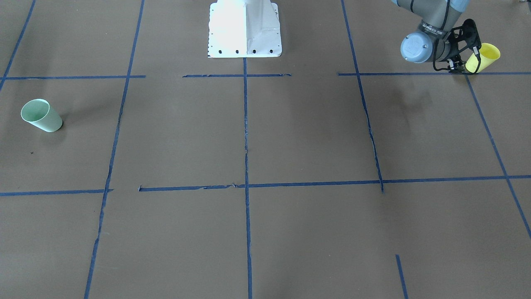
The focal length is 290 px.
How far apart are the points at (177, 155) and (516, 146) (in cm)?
108.2
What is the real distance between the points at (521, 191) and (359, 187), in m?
0.494
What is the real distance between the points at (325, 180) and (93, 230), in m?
0.659
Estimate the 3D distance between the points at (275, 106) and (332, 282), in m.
0.550
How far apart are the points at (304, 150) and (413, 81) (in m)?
0.493
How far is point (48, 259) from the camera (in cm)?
73.5
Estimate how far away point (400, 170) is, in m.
0.880
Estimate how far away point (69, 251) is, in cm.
74.4
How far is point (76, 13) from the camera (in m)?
1.078
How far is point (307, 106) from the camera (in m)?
0.959
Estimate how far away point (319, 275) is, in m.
0.749
